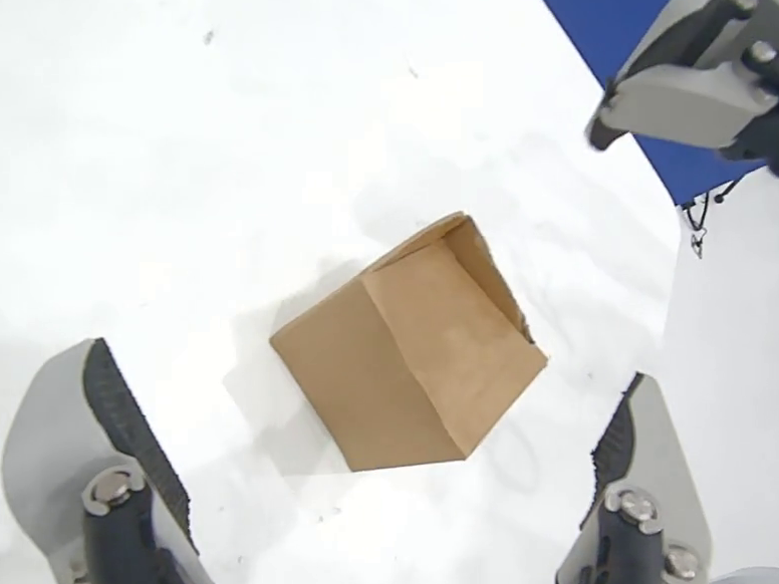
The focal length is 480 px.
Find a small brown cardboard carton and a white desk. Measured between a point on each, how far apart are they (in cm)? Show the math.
Small brown cardboard carton: pixel (447, 359), depth ~ 19.6 cm
White desk: pixel (54, 68), depth ~ 20.4 cm
Gap across the image ~ 21.5 cm
Depth gap = 20.4 - 19.6 = 0.8 cm
Distance = sqrt(gap across the image**2 + depth gap**2) = sqrt(21.5**2 + 0.8**2) = 21.5 cm
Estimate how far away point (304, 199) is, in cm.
26.9
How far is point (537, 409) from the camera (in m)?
0.347
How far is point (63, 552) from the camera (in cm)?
7.6
